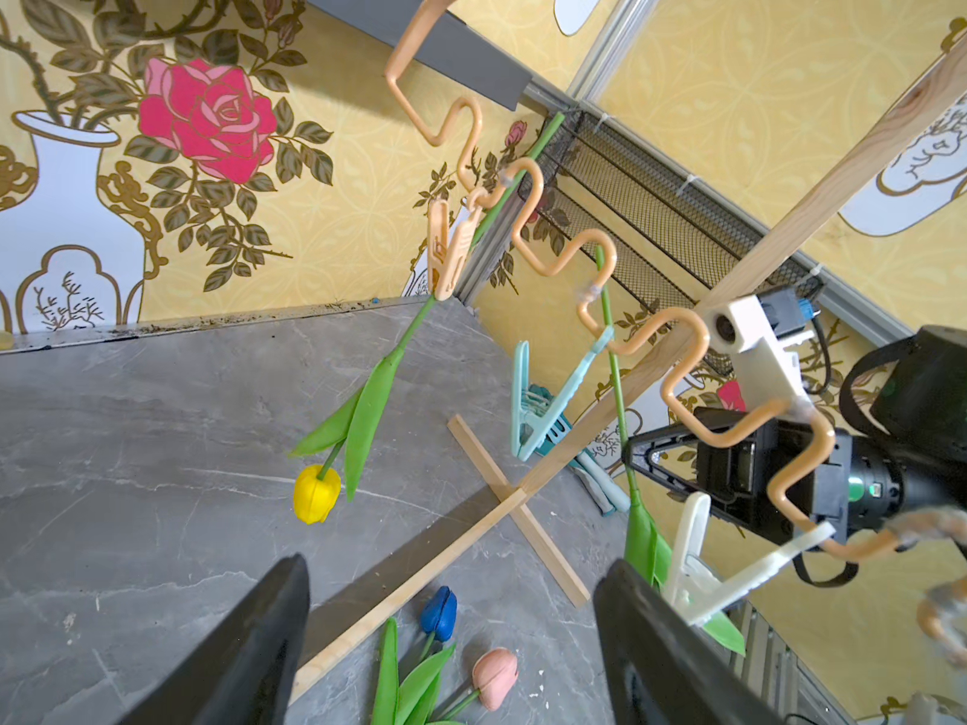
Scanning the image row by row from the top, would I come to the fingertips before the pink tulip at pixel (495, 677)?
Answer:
yes
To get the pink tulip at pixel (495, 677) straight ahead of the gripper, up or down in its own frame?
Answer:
down
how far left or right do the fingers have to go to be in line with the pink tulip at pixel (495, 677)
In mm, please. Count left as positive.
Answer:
-46
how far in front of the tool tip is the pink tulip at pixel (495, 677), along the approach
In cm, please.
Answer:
14.1
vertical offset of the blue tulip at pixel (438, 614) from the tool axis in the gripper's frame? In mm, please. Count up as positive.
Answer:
-291
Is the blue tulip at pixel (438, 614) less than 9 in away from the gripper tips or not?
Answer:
no
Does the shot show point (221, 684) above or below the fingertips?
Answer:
below
